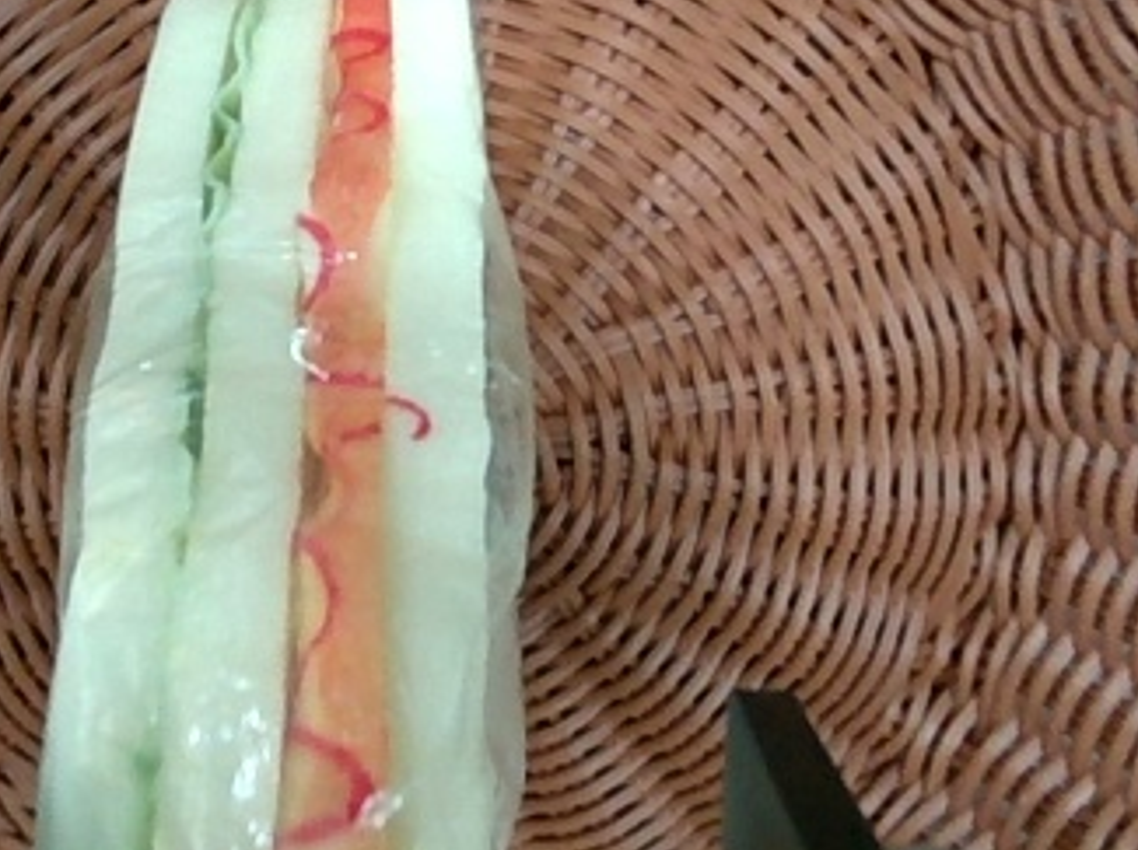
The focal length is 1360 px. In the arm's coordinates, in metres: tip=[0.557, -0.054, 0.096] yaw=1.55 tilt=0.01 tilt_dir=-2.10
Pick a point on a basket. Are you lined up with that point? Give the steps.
Basket: pixel (936, 180)
Where the gripper would land: (336, 711)
Offset right in the image ~ 0.099 m
Offset up in the image ~ 0.056 m
Image right, in the arm's axes = (cos(yaw), sin(yaw)) = (cos(1.55), sin(1.55)) = (0.021, 1.000)
Image up, in the arm's axes = (-sin(yaw), cos(yaw)) = (-1.000, 0.021)
Move = offset right * image right + offset up * image up = 0.099 * (0.021, 1.000) + 0.056 * (-1.000, 0.021) = (-0.054, 0.100) m
Target = tip + move = (0.557, -0.054) + (-0.054, 0.100) = (0.503, 0.046) m
Distance to move = sqrt((-0.054)**2 + 0.100**2) = 0.114 m
Lined up (within 0.02 m)? 0.114 >= 0.02, so no
